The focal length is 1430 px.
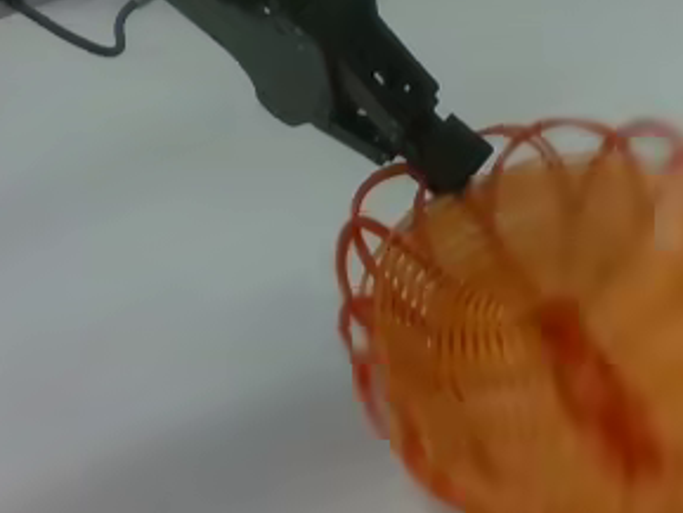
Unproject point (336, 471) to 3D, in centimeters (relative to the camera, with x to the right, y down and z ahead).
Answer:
(-0.1, 6.5, 44.1)

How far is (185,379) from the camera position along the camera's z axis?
0.502m

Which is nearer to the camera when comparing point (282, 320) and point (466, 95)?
point (282, 320)

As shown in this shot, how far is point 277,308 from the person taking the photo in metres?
0.526

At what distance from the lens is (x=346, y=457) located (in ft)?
1.461

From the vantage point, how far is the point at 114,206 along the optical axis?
623mm

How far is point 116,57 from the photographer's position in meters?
0.768

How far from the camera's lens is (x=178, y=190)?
24.49 inches

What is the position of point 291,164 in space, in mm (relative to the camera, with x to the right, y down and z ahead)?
(-22, -40, 619)

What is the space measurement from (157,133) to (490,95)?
0.526 ft

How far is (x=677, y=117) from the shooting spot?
1.889 feet

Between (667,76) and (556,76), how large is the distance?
50 mm

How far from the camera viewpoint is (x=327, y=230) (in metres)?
0.563

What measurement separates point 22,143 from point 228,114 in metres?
0.104

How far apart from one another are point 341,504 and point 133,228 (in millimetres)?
212

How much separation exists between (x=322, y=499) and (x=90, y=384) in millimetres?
120

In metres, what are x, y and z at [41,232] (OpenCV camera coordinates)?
(-0.128, -0.010, 0.617)

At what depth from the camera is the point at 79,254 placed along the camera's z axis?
596 millimetres
